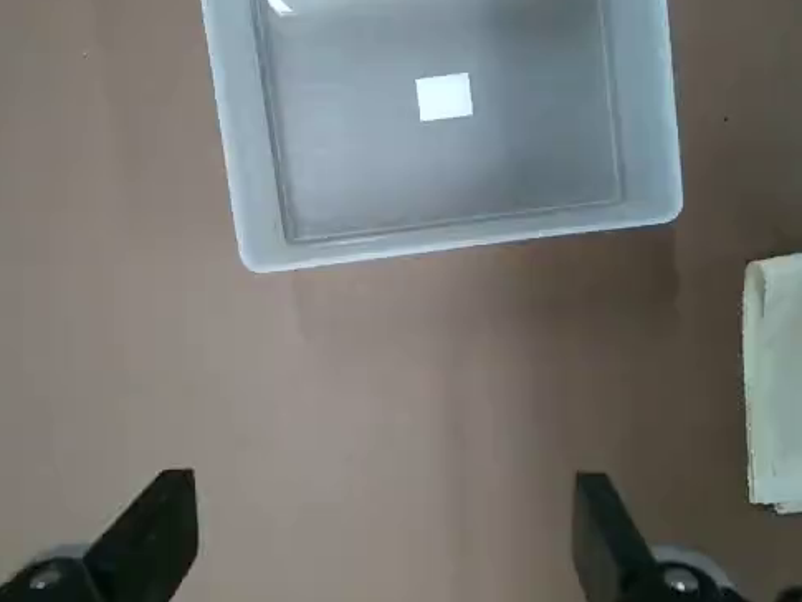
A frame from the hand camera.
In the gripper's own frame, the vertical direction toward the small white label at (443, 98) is up.
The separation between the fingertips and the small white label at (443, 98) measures 447 millimetres.
